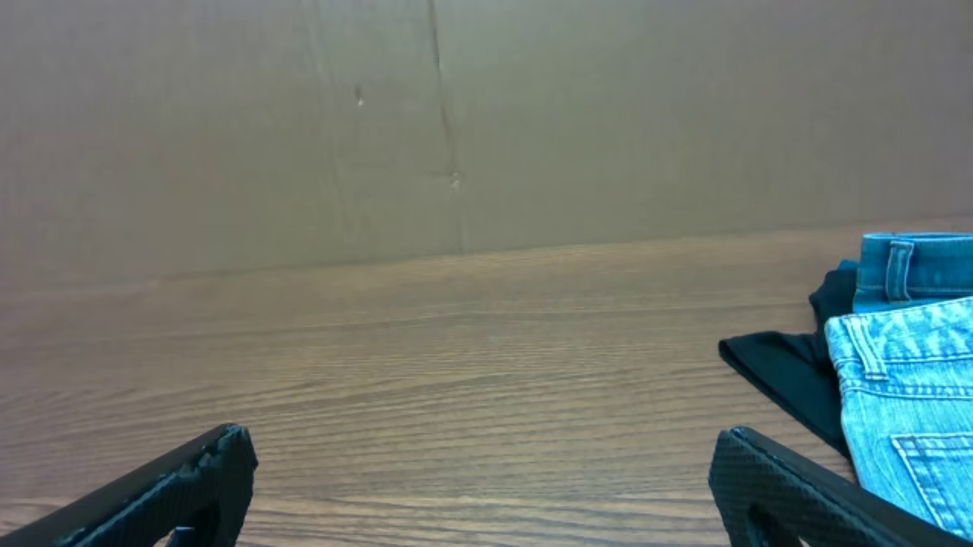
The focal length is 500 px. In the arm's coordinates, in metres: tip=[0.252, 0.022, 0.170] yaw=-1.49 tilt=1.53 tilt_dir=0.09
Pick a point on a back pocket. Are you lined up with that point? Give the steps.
Back pocket: pixel (937, 453)
Spot straight below the gripper: below the image
Gap right in the image ≈ 0.228 m
Gap up in the image ≈ 0.126 m
Image right, in the arm's axes = (cos(yaw), sin(yaw)) = (cos(-1.49), sin(-1.49)) = (0.081, -0.997)
Image up, in the arm's axes = (-sin(yaw), cos(yaw)) = (0.997, 0.081)
Move = gap right * image right + gap up * image up = 0.228 * (0.081, -0.997) + 0.126 * (0.997, 0.081) = (0.144, -0.217) m
New position = tip + move = (0.252, 0.022) + (0.144, -0.217) = (0.396, -0.195) m
Length of the move = sqrt(0.144^2 + (-0.217)^2) = 0.260 m
Lined up (within 0.02 m)? 0.260 >= 0.02, so no
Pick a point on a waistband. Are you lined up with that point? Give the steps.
Waistband: pixel (923, 333)
Spot straight below the gripper: below the image
Gap right in the image ≈ 0.266 m
Gap up in the image ≈ 0.194 m
Image right, in the arm's axes = (cos(yaw), sin(yaw)) = (cos(-1.49), sin(-1.49)) = (0.081, -0.997)
Image up, in the arm's axes = (-sin(yaw), cos(yaw)) = (0.997, 0.081)
Move = gap right * image right + gap up * image up = 0.266 * (0.081, -0.997) + 0.194 * (0.997, 0.081) = (0.215, -0.249) m
New position = tip + move = (0.252, 0.022) + (0.215, -0.249) = (0.467, -0.227) m
Length of the move = sqrt(0.215^2 + (-0.249)^2) = 0.329 m
Lined up (within 0.02 m)? 0.329 >= 0.02, so no
